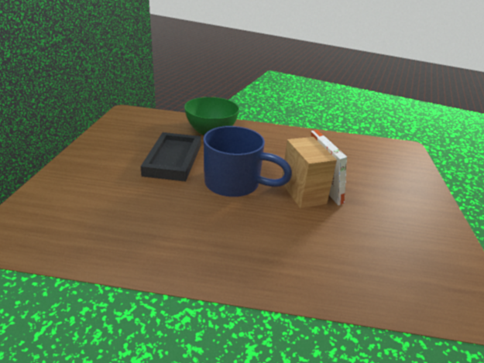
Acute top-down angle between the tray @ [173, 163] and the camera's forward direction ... 3 degrees
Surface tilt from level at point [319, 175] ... 90 degrees
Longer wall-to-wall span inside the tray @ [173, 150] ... 86 mm
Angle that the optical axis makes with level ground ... 34 degrees
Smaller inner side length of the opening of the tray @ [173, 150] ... 44 mm
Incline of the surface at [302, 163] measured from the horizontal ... 89 degrees
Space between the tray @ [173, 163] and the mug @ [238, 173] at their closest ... 22 mm
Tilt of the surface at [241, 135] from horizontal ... 90 degrees
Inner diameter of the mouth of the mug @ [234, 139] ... 73 mm
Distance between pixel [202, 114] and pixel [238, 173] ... 226 mm
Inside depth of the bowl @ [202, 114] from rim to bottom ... 36 mm
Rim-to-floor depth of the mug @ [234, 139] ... 59 mm
